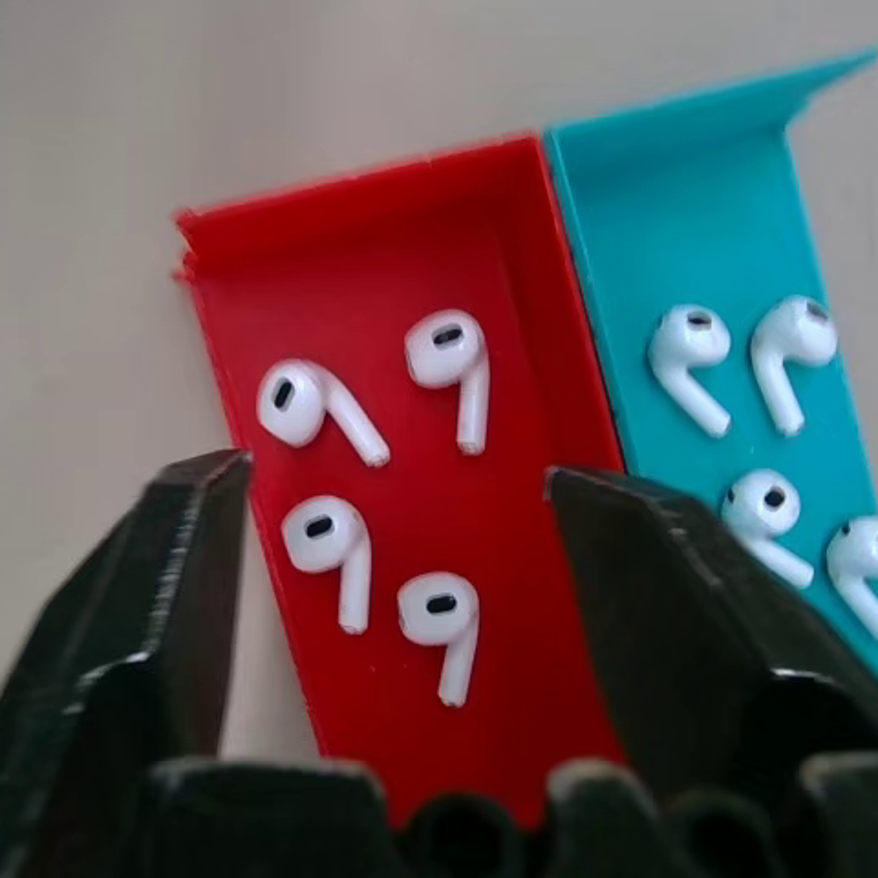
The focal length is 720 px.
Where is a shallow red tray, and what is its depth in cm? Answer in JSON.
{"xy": [321, 273], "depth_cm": 15.6}
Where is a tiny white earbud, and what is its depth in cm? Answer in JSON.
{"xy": [692, 339], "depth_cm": 15.5}
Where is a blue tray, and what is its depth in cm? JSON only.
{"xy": [679, 191], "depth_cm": 16.3}
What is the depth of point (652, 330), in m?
0.163
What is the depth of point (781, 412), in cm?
16.2
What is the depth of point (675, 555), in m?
0.070
